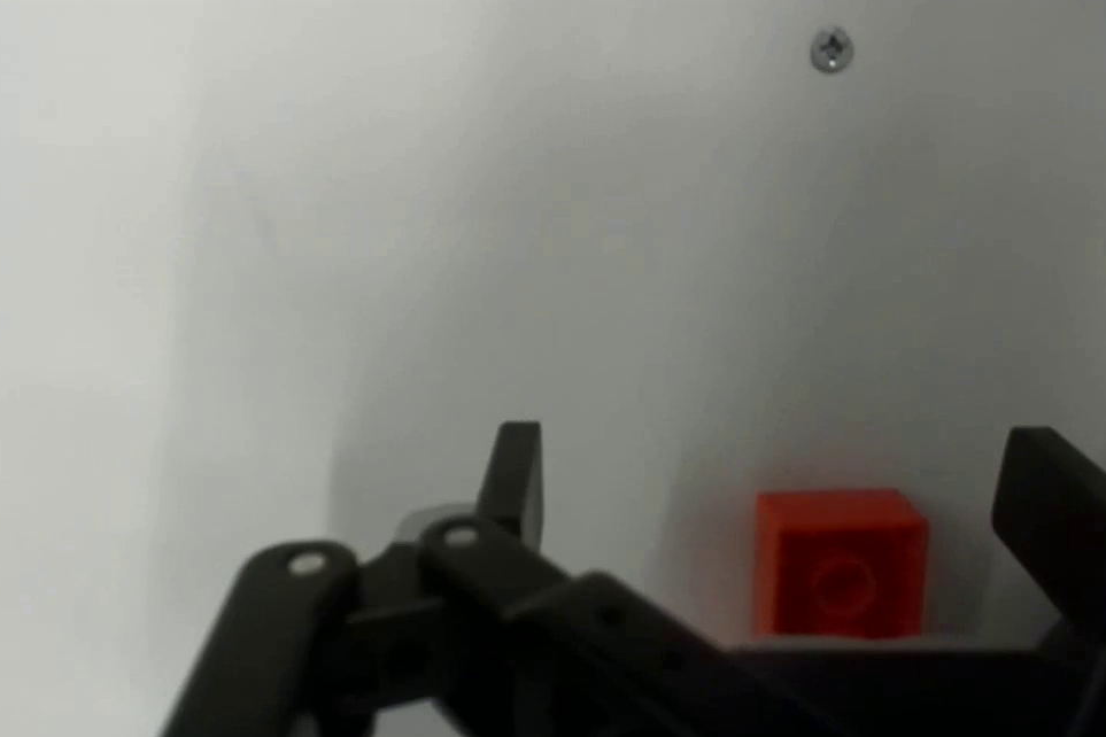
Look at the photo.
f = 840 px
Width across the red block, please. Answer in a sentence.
It measures about 0.034 m.
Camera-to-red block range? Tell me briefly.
Approximately 0.173 m.
